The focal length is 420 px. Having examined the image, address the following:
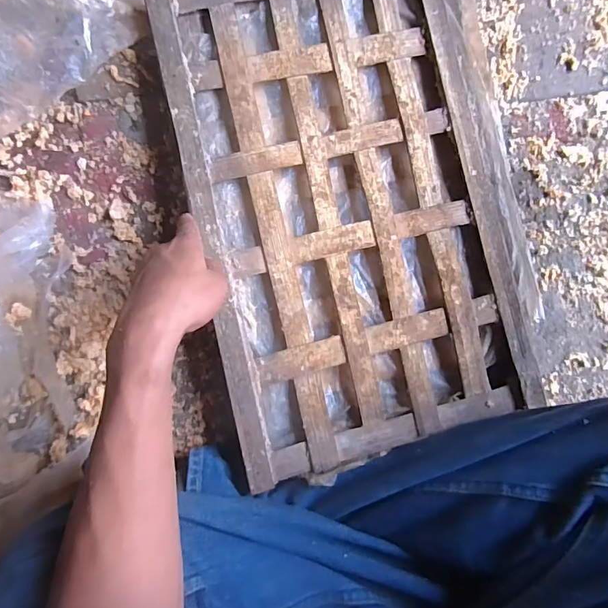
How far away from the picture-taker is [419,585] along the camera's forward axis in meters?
0.375

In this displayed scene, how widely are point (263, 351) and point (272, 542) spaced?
6.94 inches

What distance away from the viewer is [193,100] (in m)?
0.435

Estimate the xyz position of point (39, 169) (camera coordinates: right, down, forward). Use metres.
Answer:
(-0.302, -0.156, 0.484)

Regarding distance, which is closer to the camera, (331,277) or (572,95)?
(331,277)

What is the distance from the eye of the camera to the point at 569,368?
1.598 ft

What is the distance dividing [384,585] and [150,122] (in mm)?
524

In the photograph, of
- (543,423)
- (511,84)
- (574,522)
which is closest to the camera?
(574,522)

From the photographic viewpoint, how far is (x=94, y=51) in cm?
45.2

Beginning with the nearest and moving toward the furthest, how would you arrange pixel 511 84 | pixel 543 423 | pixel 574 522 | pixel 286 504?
pixel 574 522
pixel 543 423
pixel 286 504
pixel 511 84

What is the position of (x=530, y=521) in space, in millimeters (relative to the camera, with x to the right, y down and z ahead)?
(180, 171, 334)

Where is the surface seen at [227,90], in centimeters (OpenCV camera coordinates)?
(-8.2, -23.2, 43.9)

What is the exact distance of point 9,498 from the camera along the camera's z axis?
16.44 inches

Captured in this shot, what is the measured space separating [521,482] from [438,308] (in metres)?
0.177

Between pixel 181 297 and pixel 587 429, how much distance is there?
0.345m

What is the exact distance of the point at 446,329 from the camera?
442mm

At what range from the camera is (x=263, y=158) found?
438mm

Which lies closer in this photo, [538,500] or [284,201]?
[538,500]

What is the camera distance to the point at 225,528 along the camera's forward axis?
35.4 centimetres

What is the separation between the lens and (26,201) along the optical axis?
18.66 inches

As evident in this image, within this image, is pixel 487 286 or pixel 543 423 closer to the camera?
pixel 543 423

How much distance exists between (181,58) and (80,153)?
162mm

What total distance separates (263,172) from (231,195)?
1.70 inches
